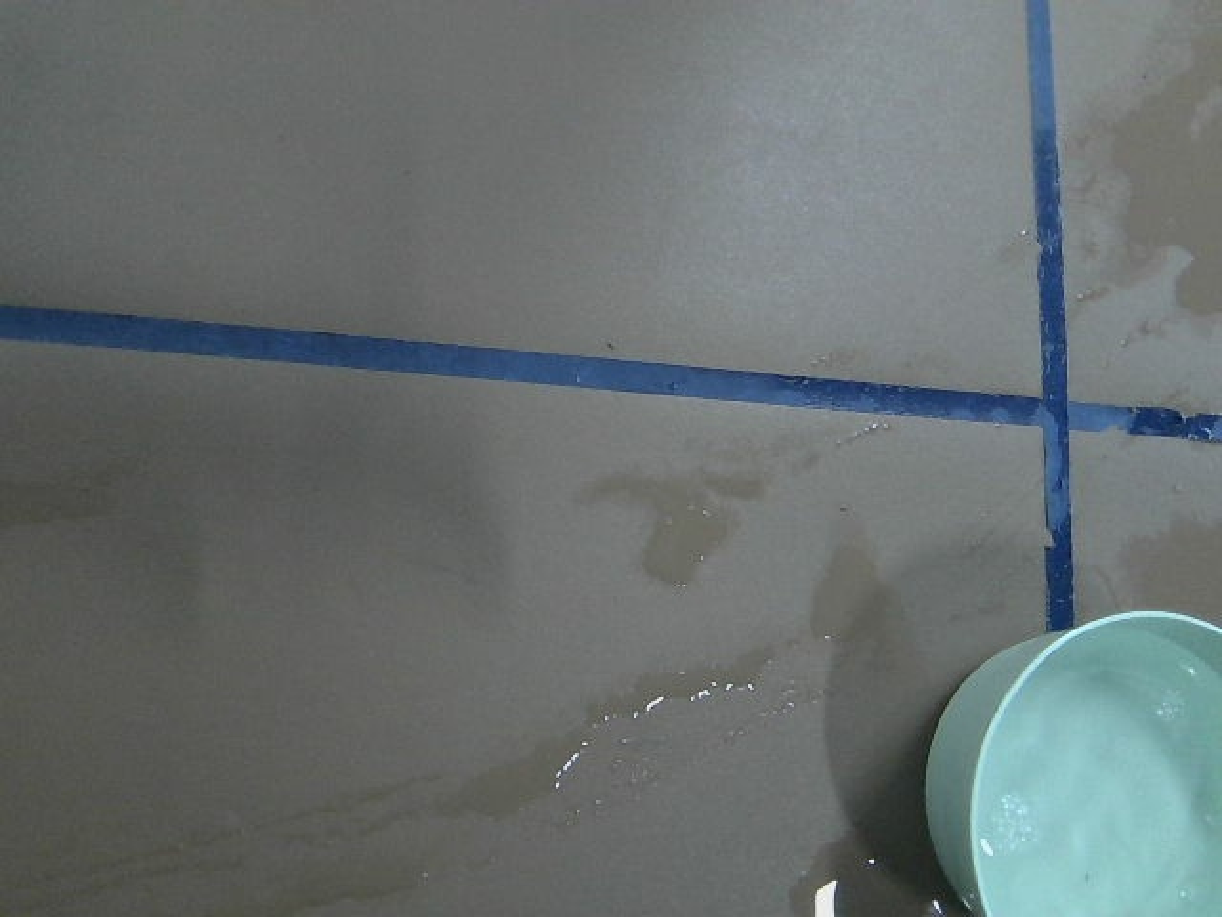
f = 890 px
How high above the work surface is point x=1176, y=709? 0.017 m
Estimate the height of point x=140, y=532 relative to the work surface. 0.000 m
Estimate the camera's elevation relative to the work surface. 0.268 m
